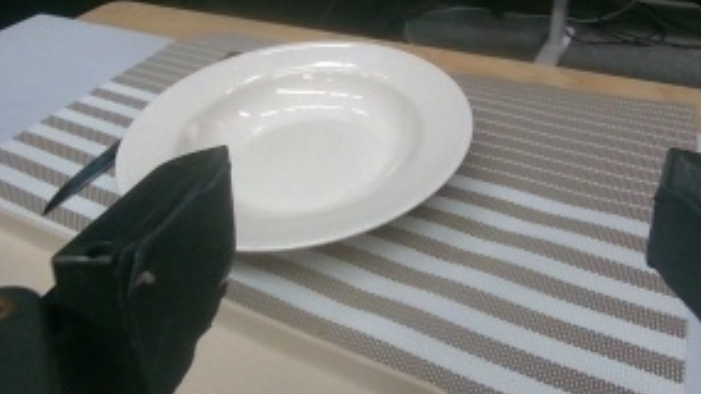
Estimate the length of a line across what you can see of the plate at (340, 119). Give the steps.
Actual size ≈ 20.6 cm
Opposite edges: (115, 169), (471, 124)
Apparent size = sqrt((471 - 115)^2 + (169 - 124)^2) = 359 px
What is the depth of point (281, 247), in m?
0.245
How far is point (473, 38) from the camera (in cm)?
187.4
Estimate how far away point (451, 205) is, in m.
0.311
